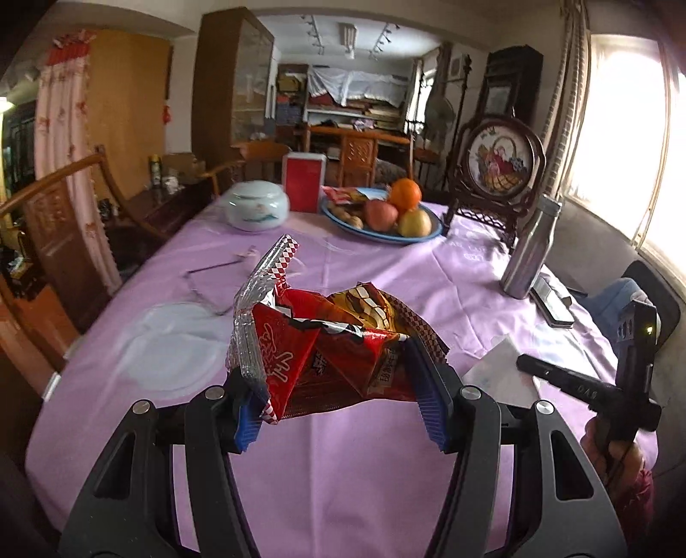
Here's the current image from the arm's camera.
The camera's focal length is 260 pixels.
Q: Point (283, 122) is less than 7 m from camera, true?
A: Yep
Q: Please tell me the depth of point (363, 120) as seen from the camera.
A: The estimated depth of point (363, 120) from the camera is 4.540 m.
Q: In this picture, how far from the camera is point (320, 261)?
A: Along the camera's viewing axis, point (320, 261) is 0.463 m out.
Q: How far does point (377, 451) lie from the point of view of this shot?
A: The distance from the camera to point (377, 451) is 0.205 m.
